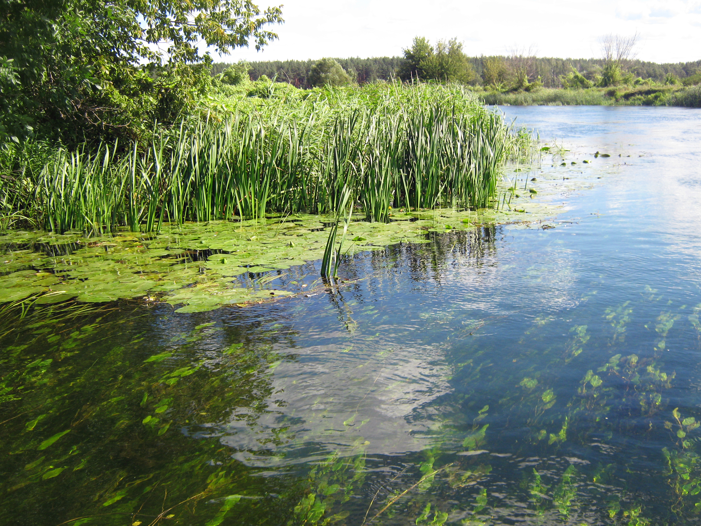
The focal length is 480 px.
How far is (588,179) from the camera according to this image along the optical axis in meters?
8.20

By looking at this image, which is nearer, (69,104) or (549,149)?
(69,104)

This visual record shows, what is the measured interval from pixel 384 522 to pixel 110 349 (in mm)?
1950

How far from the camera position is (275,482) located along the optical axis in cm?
176

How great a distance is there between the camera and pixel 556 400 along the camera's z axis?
7.22ft

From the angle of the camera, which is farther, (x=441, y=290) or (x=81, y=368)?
(x=441, y=290)

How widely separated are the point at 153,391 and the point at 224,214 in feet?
11.8

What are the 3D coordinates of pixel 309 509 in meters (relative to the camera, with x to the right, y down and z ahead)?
(-0.14, 0.84, 1.63)

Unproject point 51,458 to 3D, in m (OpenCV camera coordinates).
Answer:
(-1.16, 0.76, 1.87)

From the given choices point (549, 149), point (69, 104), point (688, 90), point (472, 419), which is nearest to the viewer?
point (472, 419)

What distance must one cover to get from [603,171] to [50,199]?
8.80m

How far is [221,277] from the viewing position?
3.83 m

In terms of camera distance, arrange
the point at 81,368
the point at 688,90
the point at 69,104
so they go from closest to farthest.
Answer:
the point at 81,368, the point at 69,104, the point at 688,90

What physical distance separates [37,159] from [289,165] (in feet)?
9.59

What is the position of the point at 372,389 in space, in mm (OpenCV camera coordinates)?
(109, 614, 2336)

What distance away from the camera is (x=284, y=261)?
4184mm

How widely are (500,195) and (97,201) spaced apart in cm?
524

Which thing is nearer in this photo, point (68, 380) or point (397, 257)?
point (68, 380)

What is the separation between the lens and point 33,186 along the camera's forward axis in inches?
218

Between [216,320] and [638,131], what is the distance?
53.8 feet

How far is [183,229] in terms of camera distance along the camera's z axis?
5.19 meters

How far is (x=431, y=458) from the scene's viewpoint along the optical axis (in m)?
1.86

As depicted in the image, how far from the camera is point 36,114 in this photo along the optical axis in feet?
18.5
